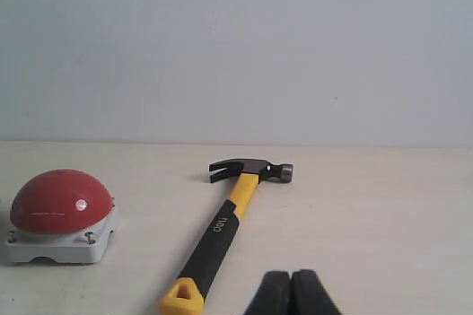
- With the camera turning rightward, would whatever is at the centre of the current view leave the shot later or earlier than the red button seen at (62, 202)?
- Later
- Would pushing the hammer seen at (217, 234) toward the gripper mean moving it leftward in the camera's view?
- No
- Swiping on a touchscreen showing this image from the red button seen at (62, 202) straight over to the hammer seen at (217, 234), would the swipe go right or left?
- Right
